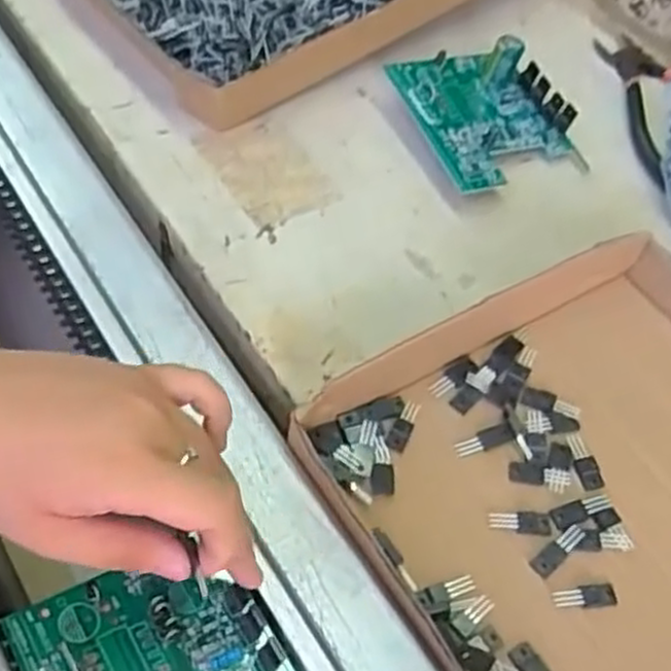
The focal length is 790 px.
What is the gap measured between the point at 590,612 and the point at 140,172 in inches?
14.01

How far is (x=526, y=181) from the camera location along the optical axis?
1.704 ft

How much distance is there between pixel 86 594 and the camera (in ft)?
1.006

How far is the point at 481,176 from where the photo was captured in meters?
0.500

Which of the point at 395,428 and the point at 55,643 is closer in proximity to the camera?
the point at 55,643

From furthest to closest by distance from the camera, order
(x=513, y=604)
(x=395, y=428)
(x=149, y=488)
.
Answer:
1. (x=395, y=428)
2. (x=513, y=604)
3. (x=149, y=488)

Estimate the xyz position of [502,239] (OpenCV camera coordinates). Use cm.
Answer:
(9.7, -5.4, 48.9)

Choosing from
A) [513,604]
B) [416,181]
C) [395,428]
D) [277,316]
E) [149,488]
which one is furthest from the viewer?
[416,181]

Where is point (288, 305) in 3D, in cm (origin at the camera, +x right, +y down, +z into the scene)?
(-2.6, -1.5, 43.7)

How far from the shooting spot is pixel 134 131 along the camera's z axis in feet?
1.708

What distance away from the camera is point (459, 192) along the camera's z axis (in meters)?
0.494

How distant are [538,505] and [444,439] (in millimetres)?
53

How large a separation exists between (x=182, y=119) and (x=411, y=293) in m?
0.204

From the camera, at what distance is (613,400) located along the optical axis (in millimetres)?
409

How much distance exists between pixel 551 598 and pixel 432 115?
30.6 centimetres

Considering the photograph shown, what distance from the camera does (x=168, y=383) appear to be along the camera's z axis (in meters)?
0.292

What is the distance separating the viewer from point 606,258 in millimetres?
438

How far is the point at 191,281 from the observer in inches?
17.83

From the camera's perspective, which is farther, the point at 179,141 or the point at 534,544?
the point at 179,141

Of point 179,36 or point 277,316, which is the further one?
point 179,36

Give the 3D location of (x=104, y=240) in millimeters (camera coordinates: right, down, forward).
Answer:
(-125, -50, 428)

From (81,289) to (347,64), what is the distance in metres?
0.259

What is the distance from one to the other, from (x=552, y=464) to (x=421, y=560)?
8.4cm
